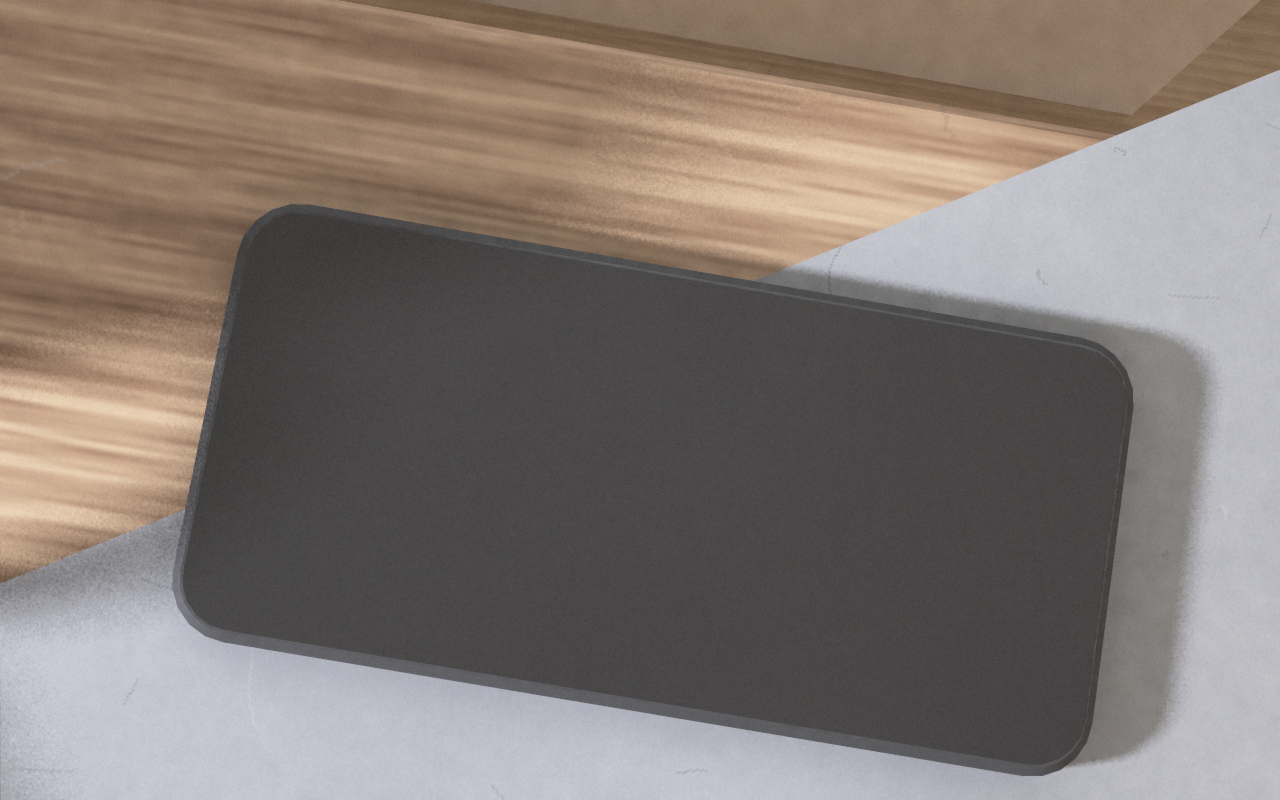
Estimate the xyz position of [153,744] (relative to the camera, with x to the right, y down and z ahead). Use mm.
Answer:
(-78, 55, 271)

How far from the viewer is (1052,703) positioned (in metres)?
0.270

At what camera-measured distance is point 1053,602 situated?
27.2 centimetres

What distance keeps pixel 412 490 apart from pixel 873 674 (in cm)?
7.9

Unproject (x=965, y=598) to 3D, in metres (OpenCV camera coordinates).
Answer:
(0.052, 0.032, 0.271)

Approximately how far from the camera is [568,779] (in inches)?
10.76

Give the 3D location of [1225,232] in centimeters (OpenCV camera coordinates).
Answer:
(10.0, -2.9, 28.9)

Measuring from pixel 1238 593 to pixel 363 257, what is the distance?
15.5 cm

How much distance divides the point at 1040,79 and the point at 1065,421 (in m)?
0.680

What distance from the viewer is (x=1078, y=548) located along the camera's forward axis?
0.273 meters

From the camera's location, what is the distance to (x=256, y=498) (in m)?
0.269

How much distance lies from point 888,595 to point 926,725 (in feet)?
0.070

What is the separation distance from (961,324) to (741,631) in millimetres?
62

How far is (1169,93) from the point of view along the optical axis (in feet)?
3.117

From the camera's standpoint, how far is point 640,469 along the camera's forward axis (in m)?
0.272

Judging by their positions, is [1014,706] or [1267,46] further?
[1267,46]

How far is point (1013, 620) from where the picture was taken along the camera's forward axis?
271mm

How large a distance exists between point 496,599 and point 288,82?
95 mm

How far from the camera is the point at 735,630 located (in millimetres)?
269

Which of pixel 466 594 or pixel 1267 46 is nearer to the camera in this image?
pixel 466 594
